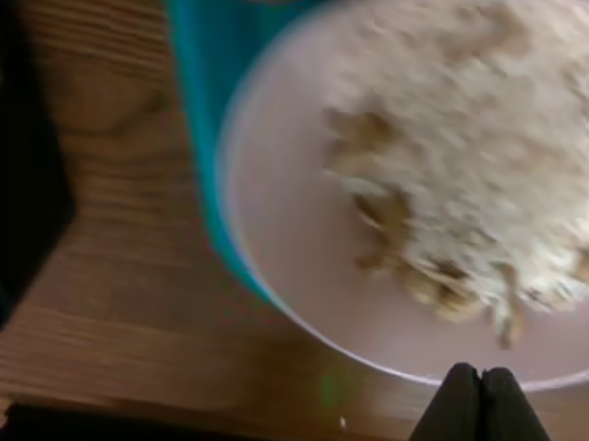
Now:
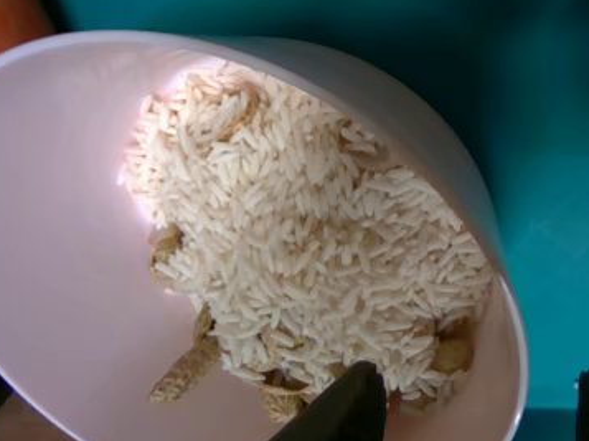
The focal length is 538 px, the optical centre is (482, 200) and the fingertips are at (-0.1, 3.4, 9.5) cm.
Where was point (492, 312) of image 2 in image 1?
out of view
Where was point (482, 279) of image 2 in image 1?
out of view
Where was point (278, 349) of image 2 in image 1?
[464, 245]
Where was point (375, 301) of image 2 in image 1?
[554, 219]
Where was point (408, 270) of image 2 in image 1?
out of view
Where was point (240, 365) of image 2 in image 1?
[420, 252]
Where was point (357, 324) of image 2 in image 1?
[536, 235]
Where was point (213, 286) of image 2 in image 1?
[426, 182]
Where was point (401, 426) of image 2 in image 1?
[529, 317]
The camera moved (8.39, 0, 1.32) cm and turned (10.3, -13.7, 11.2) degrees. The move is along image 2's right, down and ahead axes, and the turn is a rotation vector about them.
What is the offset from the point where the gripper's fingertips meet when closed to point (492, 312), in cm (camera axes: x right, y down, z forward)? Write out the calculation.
Match in image 1: out of view, so can't triangulate
Depth ≈ 13.0 cm
Right of the camera = (x - centre x) × depth / focal length = (492 - 482) × 13.0 / 538 = 0.2 cm
Down from the camera = (y - centre y) × depth / focal length = (312 - 200) × 13.0 / 538 = 2.7 cm
From the fingertips = (right, down, depth) - fingertips = (0.2, 2.7, 13.0) - (-0.1, 3.4, 9.5) = (0.3, -0.7, 3.5) cm
Between the fingers? no
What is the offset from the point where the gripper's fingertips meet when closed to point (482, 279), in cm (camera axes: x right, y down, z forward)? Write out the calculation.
Match in image 1: out of view, so can't triangulate
Depth ≈ 13.0 cm
Right of the camera = (x - centre x) × depth / focal length = (482 - 482) × 13.0 / 538 = 0.0 cm
Down from the camera = (y - centre y) × depth / focal length = (279 - 200) × 13.0 / 538 = 1.9 cm
From the fingertips = (right, down, depth) - fingertips = (0.0, 1.9, 13.0) - (-0.1, 3.4, 9.5) = (0.1, -1.5, 3.5) cm
Between the fingers? no
